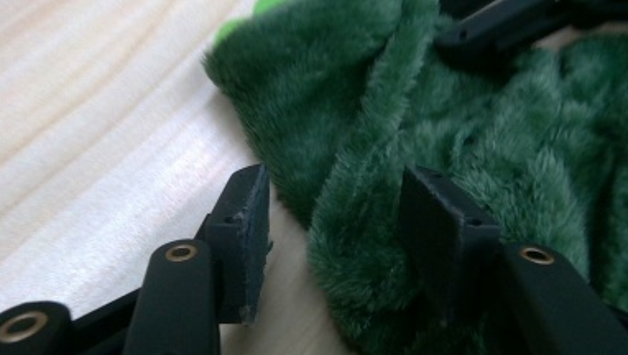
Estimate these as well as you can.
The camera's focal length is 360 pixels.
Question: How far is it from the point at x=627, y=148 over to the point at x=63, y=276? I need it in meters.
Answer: 0.164 meters

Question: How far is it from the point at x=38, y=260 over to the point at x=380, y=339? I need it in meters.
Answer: 0.099 meters

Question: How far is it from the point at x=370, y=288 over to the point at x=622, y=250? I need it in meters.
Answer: 0.061 meters

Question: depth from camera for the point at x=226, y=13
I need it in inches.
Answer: 5.6 inches

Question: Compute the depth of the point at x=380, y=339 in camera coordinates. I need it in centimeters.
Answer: 9.1 centimeters

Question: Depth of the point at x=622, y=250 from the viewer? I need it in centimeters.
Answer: 8.7 centimeters

